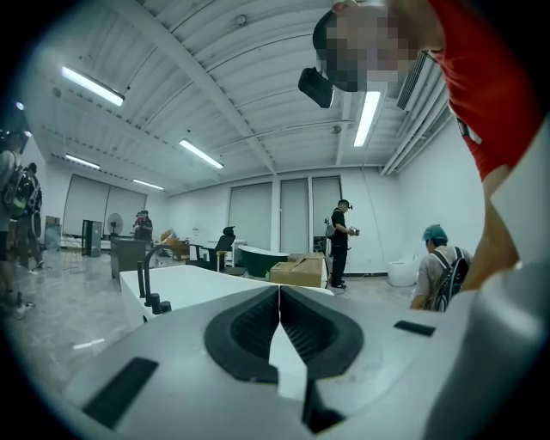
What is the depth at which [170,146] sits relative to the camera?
2.46m

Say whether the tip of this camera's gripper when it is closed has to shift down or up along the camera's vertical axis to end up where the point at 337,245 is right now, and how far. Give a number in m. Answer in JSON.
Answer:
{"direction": "down", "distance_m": 0.453}

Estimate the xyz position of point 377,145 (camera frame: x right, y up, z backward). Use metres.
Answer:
(2.318, 1.695, -2.277)

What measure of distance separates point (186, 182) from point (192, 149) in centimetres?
305.7

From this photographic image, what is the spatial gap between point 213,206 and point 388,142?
5.26 meters

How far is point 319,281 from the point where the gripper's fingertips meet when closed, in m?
1.81

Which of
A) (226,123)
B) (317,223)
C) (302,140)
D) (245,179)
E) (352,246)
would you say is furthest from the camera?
(245,179)

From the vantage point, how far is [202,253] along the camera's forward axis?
2.94 metres

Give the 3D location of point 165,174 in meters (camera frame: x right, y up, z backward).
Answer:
(-4.042, 1.671, -3.747)

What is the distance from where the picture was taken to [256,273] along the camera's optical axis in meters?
2.82

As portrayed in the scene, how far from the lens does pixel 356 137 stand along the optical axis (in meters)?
1.89

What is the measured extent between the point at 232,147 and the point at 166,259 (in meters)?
3.87

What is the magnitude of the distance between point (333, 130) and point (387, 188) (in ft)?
7.50

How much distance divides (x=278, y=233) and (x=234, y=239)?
154.7 centimetres

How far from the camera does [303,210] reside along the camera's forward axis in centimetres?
348.0

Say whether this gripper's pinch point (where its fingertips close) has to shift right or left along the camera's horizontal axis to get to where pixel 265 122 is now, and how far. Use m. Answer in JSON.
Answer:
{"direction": "left", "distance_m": 0.198}

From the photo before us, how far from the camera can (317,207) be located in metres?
3.38

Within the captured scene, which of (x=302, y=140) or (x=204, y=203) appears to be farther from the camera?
(x=204, y=203)

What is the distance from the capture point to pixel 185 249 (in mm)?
3795

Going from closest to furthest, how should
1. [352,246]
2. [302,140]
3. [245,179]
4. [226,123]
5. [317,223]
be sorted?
[226,123]
[302,140]
[352,246]
[317,223]
[245,179]

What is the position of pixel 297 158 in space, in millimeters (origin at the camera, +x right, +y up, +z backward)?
(565, 1604, -3188)

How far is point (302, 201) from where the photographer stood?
3526 mm

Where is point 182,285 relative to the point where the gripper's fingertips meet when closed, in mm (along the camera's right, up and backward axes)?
(-755, -476, -729)

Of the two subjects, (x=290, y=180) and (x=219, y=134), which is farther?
(x=290, y=180)

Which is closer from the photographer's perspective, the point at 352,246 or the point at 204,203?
the point at 352,246

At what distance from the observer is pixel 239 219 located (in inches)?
156.46

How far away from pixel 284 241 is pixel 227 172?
2858 mm
